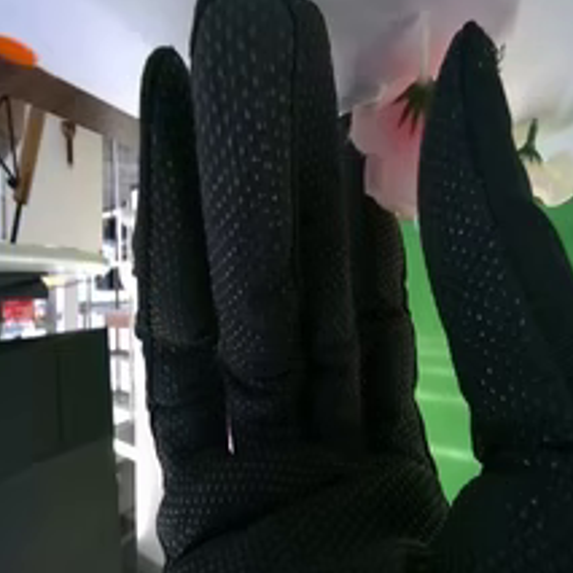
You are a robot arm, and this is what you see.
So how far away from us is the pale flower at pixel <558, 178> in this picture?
15.1 cm.

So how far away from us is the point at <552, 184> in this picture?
15.1 cm.

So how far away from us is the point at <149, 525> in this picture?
336.7 cm.

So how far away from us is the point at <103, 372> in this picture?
75.9 cm.

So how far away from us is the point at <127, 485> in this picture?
366.5 cm.

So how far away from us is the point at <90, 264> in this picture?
65.5 cm.

